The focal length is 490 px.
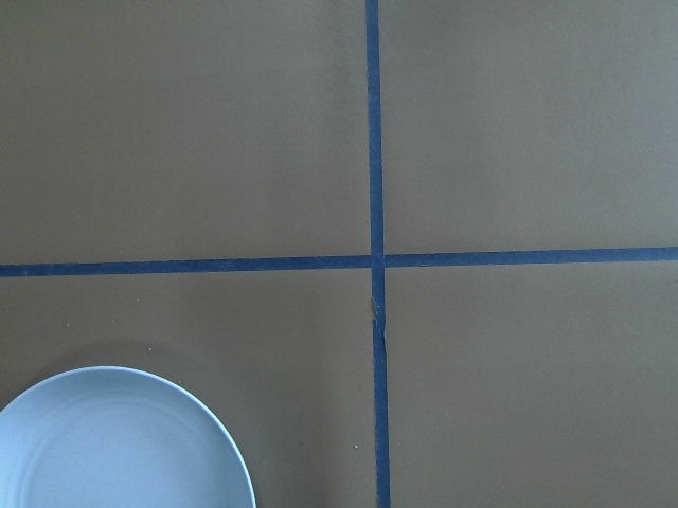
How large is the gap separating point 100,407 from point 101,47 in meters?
0.299

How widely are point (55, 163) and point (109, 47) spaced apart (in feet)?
0.356

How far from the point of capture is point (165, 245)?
0.399 m

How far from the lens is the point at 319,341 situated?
1.264 ft

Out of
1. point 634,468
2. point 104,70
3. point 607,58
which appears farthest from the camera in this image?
point 104,70

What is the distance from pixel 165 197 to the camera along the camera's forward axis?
15.81 inches

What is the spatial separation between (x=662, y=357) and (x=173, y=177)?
40.7cm

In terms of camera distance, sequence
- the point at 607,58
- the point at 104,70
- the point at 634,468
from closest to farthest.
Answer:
the point at 634,468 < the point at 607,58 < the point at 104,70

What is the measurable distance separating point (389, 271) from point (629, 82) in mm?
241

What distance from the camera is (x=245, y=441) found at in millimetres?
384

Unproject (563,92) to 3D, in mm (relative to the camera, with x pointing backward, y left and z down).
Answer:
(-387, -176, -127)

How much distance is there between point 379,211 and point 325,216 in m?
0.043

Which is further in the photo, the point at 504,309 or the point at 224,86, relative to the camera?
the point at 224,86

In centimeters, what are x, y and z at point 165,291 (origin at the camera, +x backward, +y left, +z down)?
(-39.6, 14.1, 3.2)

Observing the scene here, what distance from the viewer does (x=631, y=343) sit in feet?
1.214

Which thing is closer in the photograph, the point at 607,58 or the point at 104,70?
the point at 607,58

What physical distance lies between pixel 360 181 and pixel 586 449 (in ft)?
0.873

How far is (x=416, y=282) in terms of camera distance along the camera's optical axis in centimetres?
38.4

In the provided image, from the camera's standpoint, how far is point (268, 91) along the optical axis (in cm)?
40.2

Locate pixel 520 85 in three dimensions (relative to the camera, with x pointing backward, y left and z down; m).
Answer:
(-0.389, -0.143, -0.133)

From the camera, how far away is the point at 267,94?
1.320 ft

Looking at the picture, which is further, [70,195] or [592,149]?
[70,195]

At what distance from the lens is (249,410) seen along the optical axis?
0.385 meters
